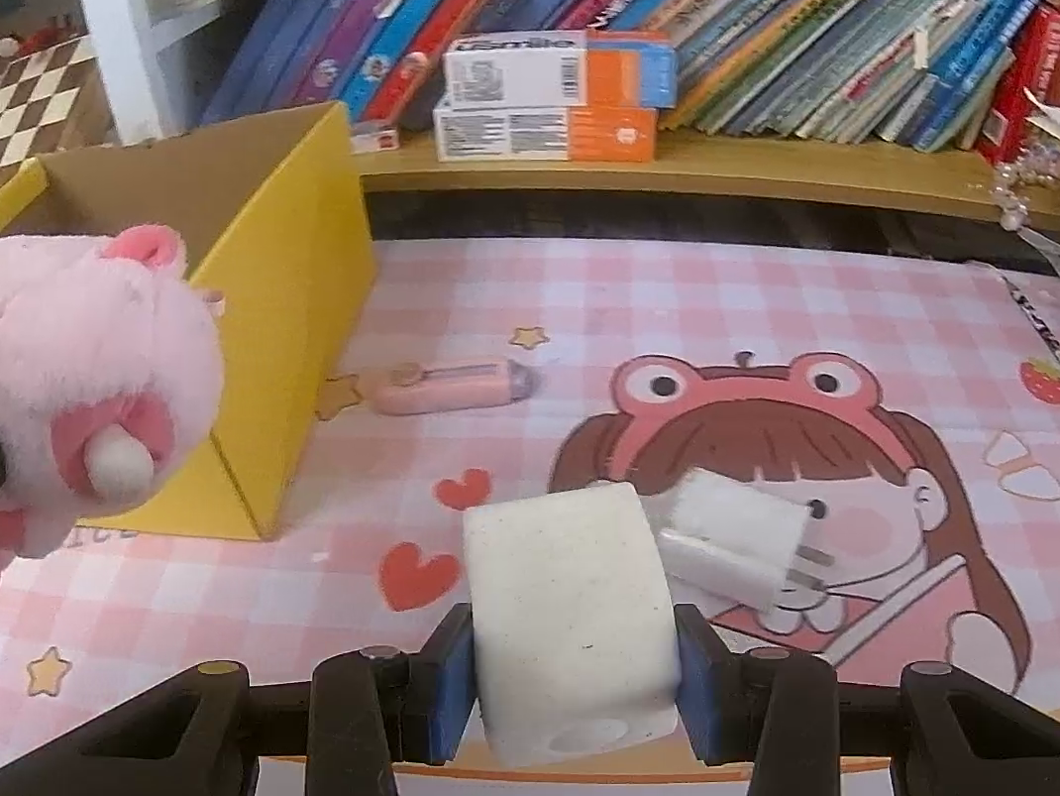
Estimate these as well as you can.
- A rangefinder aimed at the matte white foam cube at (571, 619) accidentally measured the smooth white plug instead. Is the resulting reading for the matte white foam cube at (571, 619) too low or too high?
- too high
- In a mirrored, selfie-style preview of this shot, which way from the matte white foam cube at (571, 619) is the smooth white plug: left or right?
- left
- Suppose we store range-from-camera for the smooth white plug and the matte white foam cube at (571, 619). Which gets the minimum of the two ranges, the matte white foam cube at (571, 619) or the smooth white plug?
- the matte white foam cube
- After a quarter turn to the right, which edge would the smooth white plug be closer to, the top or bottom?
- bottom
